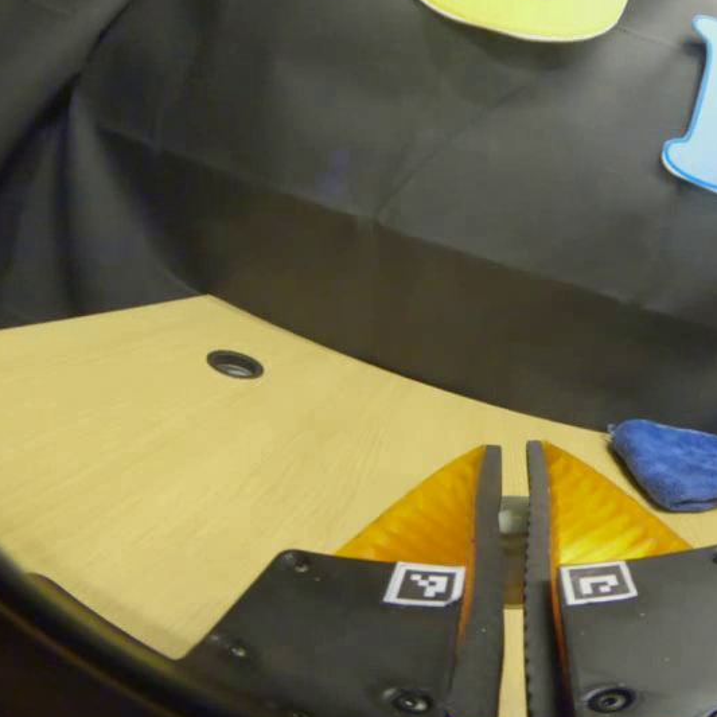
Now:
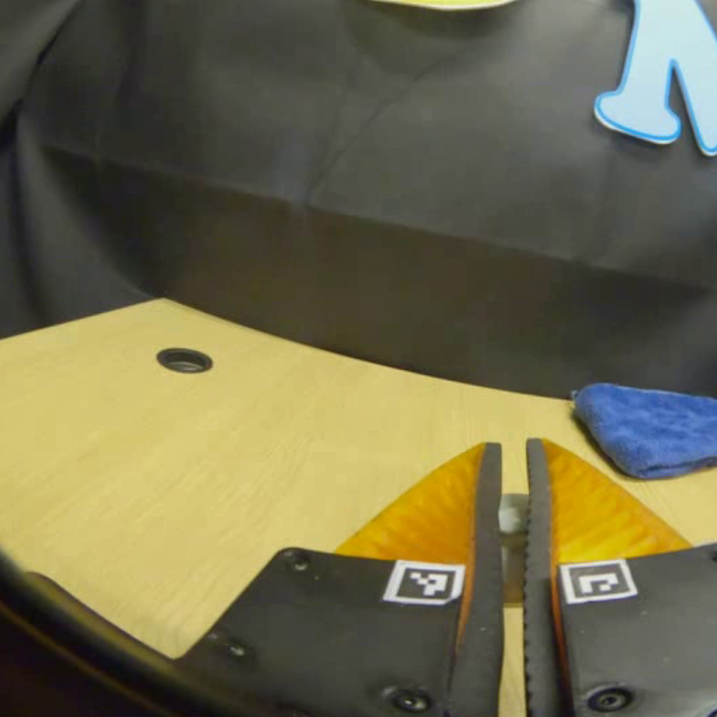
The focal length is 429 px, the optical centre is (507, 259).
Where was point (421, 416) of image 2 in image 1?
[467, 440]
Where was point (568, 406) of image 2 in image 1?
[604, 439]
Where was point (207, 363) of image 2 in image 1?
[257, 369]
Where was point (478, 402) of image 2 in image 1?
[520, 428]
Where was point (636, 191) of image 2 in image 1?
[693, 237]
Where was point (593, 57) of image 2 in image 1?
[664, 100]
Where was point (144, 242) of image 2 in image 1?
[195, 237]
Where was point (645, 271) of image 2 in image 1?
[692, 314]
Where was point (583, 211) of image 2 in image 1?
[641, 253]
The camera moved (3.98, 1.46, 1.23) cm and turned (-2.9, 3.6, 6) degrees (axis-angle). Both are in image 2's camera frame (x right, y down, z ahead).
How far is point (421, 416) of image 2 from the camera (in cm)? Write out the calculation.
Same point in image 1: (467, 440)
Lens distortion: too large to triangulate
Depth ≈ 38.6 cm
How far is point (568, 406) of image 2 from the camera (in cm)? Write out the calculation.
Same point in image 1: (604, 439)
Lens distortion: too large to triangulate
Depth ≈ 50.6 cm
